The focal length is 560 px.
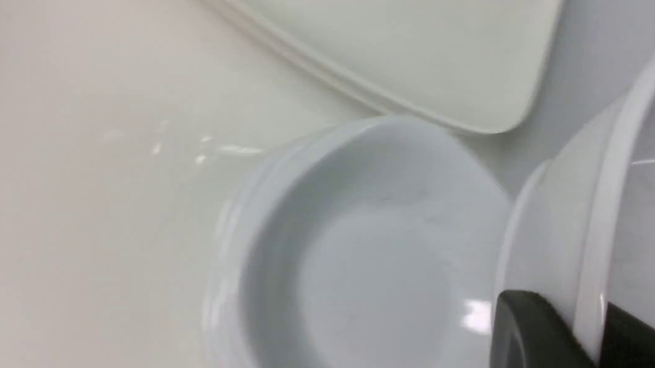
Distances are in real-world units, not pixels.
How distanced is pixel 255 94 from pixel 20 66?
10.0 centimetres

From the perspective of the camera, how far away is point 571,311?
0.343ft

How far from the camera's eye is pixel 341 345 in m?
0.225

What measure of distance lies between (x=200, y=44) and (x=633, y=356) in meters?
0.225

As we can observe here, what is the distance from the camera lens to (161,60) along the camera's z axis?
256 mm

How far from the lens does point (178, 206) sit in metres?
0.250

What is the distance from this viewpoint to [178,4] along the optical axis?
0.258m

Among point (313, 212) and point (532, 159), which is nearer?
point (313, 212)

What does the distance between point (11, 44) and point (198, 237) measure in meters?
0.110

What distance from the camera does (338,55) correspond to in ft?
0.852

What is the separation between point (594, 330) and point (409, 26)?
20.7 centimetres

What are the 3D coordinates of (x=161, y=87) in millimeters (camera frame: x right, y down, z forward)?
(-75, -44, 254)

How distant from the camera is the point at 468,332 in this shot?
24.0 centimetres

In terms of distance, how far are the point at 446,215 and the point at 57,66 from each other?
177mm

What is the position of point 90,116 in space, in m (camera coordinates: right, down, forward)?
(-0.101, -0.029, 0.239)

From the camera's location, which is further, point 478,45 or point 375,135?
point 478,45

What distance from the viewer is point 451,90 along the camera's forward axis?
28.0cm

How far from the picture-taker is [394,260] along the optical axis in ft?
0.783

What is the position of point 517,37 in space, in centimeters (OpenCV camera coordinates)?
(10.1, -7.8, 29.8)
